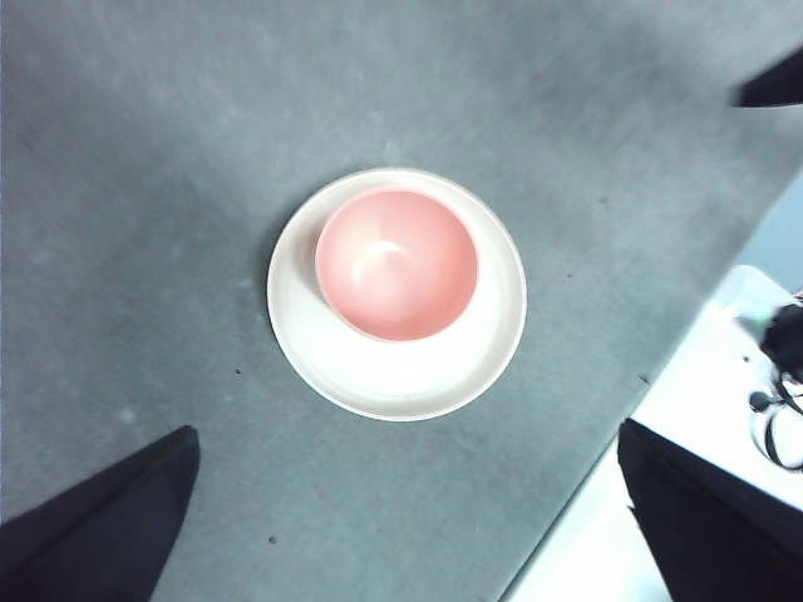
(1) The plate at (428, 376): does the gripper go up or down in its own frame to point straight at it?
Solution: down
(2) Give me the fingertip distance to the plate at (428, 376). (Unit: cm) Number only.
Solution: 32.2
